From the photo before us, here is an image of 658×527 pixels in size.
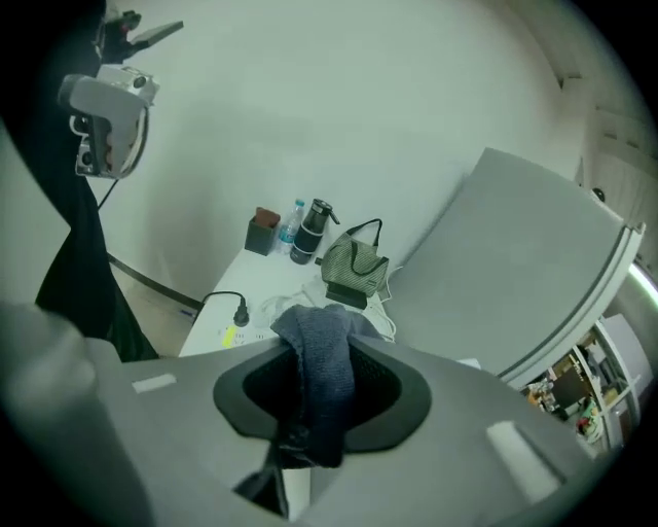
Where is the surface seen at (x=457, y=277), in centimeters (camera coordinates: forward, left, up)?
(40.8, -39.9, -5.1)

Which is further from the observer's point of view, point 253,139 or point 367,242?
point 367,242

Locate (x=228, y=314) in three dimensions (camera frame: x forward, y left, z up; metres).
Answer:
(0.308, 0.228, -0.121)

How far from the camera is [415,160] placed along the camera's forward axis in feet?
1.441

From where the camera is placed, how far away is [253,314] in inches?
13.26

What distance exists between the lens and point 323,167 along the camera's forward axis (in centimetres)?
45.7

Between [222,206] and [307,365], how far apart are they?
62.1 centimetres

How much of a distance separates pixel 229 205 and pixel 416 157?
0.682 meters

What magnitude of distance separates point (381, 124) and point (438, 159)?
9.35 inches

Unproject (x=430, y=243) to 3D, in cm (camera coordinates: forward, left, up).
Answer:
(53.5, -38.5, 6.8)

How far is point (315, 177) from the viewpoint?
47.3 centimetres

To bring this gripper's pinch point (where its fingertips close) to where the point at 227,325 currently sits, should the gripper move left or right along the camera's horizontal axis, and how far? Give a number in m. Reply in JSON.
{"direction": "left", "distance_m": 0.212}

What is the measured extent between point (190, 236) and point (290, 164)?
0.525 m

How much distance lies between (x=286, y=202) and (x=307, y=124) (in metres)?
0.262

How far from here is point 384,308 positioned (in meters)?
0.630

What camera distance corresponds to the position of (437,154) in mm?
420

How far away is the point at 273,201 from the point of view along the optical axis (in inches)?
19.79

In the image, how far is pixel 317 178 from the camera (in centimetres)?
47.5

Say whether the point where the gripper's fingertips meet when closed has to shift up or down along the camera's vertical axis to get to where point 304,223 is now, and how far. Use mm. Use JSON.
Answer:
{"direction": "up", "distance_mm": 176}

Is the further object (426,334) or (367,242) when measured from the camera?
(367,242)

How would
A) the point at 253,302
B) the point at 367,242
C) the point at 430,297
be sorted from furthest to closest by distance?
the point at 367,242 > the point at 430,297 > the point at 253,302

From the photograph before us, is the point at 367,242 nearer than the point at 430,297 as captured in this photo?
No

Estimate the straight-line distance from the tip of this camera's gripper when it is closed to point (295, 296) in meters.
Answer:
0.353

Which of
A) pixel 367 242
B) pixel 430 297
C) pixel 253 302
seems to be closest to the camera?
pixel 253 302

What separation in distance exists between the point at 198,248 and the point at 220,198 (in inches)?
10.51

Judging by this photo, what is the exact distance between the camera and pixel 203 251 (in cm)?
58.0

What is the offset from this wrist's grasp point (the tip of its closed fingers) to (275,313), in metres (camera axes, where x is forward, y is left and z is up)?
(0.259, 0.129, -0.077)
